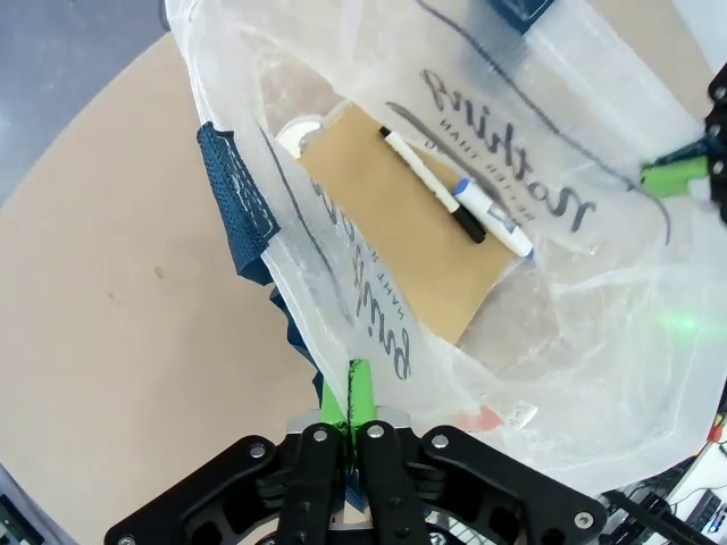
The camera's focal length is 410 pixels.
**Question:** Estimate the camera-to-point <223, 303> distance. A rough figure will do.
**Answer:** about 372 mm

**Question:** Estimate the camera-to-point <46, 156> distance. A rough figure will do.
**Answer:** about 319 mm

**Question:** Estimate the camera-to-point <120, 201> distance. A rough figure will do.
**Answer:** about 343 mm

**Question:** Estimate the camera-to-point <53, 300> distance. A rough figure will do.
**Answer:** about 339 mm

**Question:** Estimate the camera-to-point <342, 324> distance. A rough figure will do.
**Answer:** about 138 mm

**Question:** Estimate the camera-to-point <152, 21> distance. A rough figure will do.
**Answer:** about 1033 mm

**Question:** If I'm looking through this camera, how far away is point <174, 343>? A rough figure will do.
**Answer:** about 368 mm

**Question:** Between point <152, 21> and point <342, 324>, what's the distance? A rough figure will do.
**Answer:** about 1484 mm

